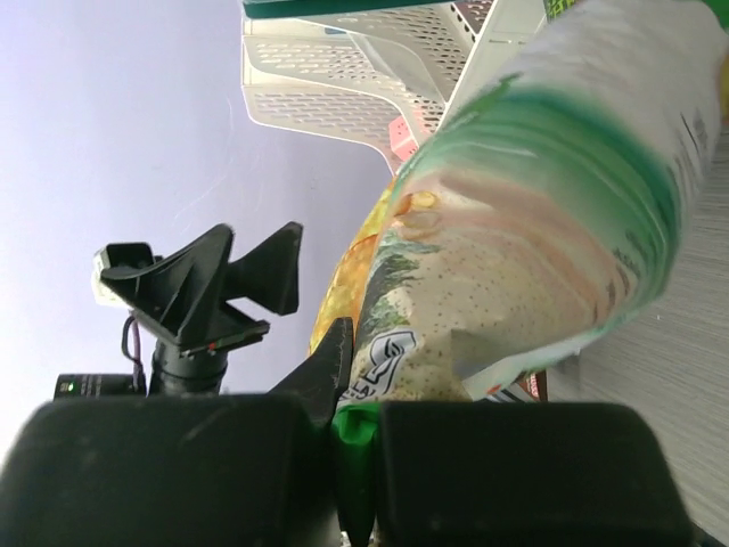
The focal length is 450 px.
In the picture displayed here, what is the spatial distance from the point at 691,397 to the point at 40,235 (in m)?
0.804

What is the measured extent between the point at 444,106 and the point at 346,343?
1.479 ft

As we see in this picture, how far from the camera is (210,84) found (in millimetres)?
663

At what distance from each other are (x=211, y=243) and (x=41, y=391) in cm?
60.5

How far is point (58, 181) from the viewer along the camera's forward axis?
0.625 meters

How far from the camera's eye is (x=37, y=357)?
2.212 ft

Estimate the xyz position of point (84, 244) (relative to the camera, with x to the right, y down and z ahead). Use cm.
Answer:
(-41.9, -4.3, 65.8)

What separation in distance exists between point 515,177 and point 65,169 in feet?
2.254

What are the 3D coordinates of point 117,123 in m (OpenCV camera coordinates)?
(-0.356, -0.214, 0.634)

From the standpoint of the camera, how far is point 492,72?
46.8cm

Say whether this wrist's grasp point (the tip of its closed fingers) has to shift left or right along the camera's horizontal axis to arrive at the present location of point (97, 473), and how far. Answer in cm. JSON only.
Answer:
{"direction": "left", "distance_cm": 1.6}

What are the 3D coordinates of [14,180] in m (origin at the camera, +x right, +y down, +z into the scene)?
(-0.483, -0.127, 0.606)

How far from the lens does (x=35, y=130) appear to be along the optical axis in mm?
601

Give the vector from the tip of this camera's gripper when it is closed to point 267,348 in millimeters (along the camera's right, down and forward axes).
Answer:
(-175, 117, 651)

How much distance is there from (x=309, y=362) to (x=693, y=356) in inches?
15.47

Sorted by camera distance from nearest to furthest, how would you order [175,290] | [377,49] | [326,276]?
[175,290]
[377,49]
[326,276]

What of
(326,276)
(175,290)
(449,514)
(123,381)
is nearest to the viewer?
(449,514)

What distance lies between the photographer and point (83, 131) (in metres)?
0.621

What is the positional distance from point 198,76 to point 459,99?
0.402 metres

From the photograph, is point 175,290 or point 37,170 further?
point 37,170

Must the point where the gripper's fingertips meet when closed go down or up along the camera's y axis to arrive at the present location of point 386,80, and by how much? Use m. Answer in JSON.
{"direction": "up", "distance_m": 0.283}

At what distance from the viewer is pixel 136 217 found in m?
0.674

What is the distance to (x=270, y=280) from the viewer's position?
1.194 ft

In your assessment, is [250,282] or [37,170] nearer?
[250,282]

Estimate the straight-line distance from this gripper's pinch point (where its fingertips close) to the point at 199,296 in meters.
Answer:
0.181

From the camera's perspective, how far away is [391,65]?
1.644ft

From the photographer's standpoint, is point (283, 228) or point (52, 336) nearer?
point (283, 228)
